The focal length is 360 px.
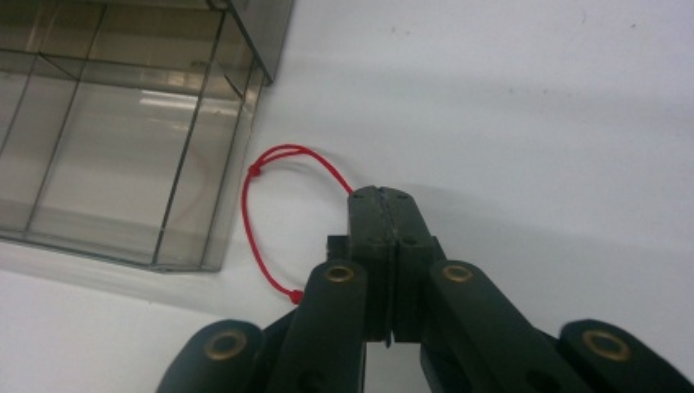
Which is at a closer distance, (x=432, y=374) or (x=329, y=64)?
(x=432, y=374)

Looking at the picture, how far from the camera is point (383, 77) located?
138 millimetres

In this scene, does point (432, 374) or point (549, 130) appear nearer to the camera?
point (432, 374)

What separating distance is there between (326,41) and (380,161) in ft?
0.185

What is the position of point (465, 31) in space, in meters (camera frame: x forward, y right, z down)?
(0.140, 0.047, -0.065)

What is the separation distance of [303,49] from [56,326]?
13.8cm

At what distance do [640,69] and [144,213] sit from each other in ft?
0.628

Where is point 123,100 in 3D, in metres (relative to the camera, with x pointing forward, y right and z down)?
(0.146, -0.092, -0.039)

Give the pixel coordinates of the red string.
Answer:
(252, 213)

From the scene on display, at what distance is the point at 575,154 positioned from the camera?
12.4 centimetres

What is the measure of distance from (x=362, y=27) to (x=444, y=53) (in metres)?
0.035

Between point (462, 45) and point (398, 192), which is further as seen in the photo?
point (462, 45)

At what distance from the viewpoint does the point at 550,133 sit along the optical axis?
0.127 metres

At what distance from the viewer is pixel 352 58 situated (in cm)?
14.2

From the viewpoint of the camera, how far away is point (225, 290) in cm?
12.3

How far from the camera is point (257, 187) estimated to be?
0.132 metres

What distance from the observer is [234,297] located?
0.123m

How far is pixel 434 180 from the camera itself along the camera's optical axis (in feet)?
0.415
